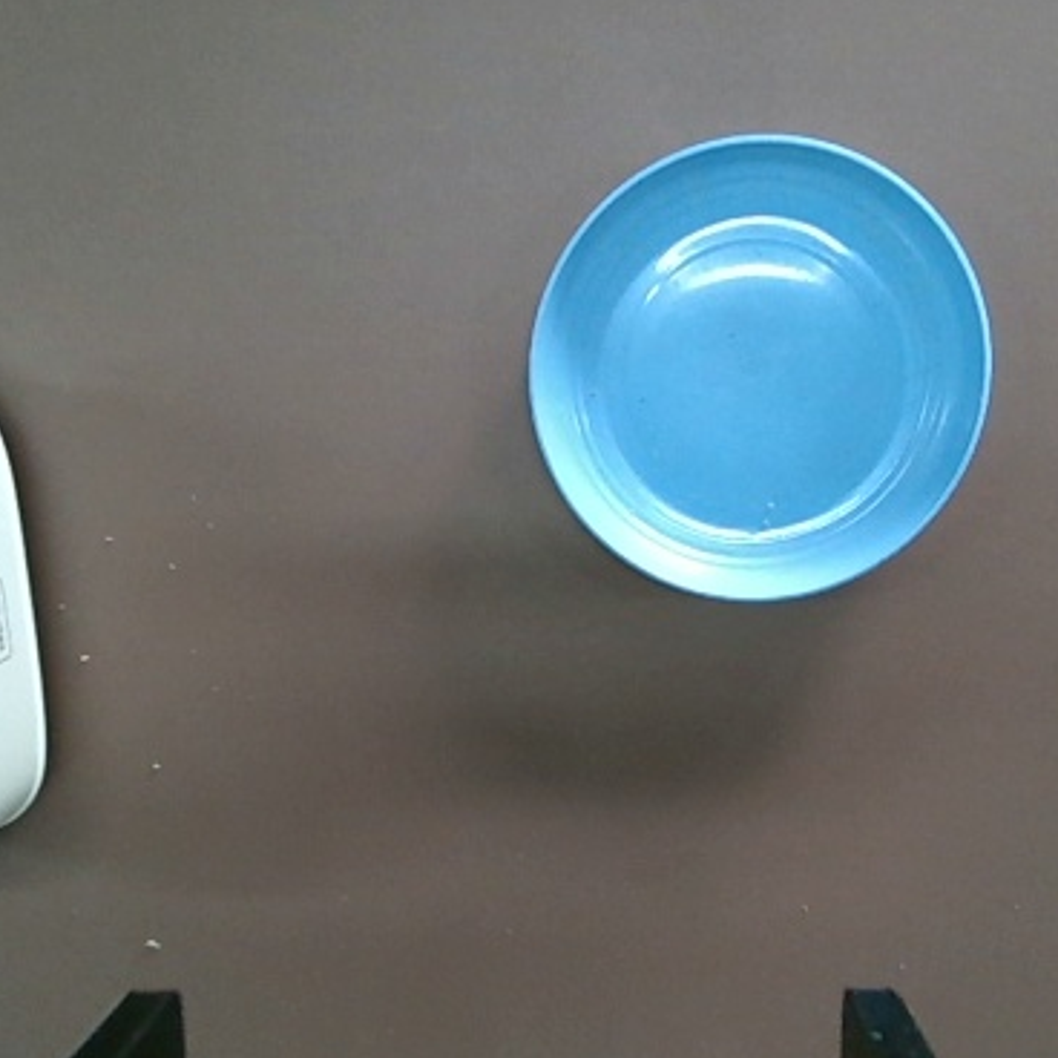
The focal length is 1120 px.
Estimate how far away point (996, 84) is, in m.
0.47
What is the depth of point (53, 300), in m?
0.51
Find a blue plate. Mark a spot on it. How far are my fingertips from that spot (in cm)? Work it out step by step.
Where the fingertips would meet: at (517, 1014), depth ≈ 16.4 cm
Blue plate: at (760, 378), depth ≈ 50.0 cm
Forward = object depth − fingertip depth = 50.0 − 16.4 = 33.6 cm
Right of the fingertips ≈ 8.8 cm
Down from the fingertips ≈ -15.9 cm
Straight-line distance = √(forward² + right² + down²) = √(33.6² + 8.8² + (-15.9)²) = 38.2 cm
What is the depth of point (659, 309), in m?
0.49
